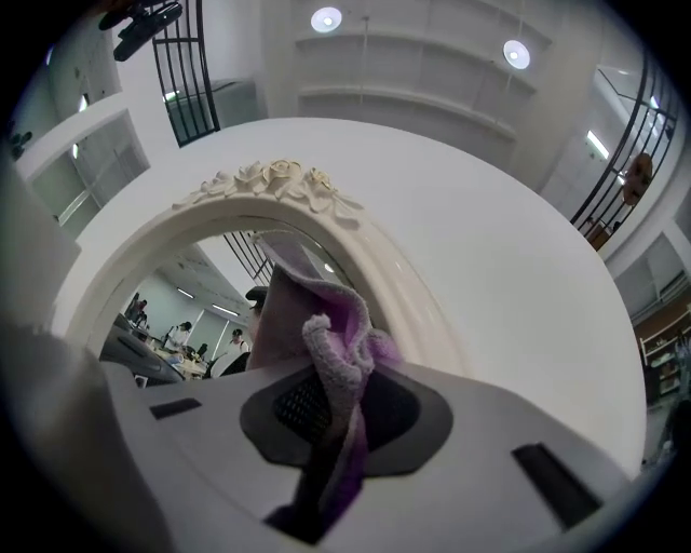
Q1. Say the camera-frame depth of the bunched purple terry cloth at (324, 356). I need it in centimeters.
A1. 7.7cm

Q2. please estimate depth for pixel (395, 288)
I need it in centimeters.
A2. 11.1cm

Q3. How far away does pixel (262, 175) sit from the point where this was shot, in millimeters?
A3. 187mm

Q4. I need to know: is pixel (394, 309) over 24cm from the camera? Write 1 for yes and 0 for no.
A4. 0

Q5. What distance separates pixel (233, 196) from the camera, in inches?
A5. 7.3in

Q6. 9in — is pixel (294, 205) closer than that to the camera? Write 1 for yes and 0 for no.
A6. 1

